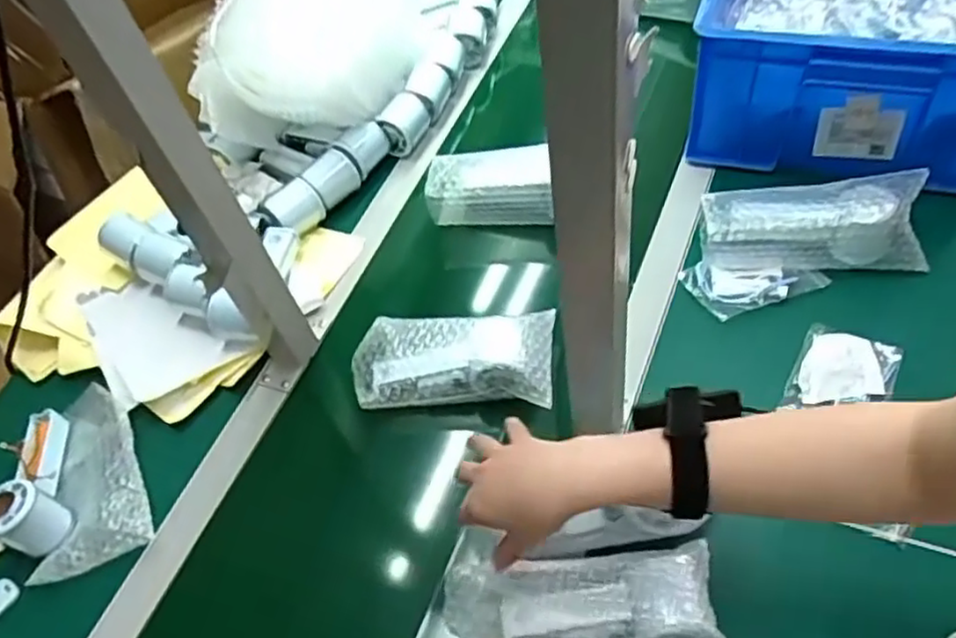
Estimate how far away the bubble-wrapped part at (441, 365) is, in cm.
69.0
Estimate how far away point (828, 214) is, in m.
0.677
